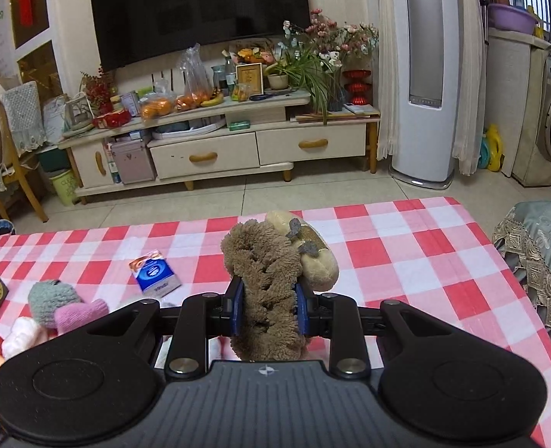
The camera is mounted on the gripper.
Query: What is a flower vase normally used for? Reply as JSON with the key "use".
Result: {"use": "holding and displaying flowers"}
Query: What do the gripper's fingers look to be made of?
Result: They look like black plastic.
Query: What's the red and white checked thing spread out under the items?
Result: It's a checked tablecloth.
Query: Out of the table seen at column 420, row 262 and the spot seen at column 266, row 277, which is closer in? Answer in a sentence.
Result: Of the table seen at column 420, row 262 and the spot seen at column 266, row 277, nearest the camera position is the spot seen at column 266, row 277.
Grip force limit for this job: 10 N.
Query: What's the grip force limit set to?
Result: 10 N
Query: In this picture, how far from the camera is the blue tissue pack seen at column 154, row 274? Answer in a sentence.
Result: The camera's distance to the blue tissue pack seen at column 154, row 274 comes out to 0.332 metres.
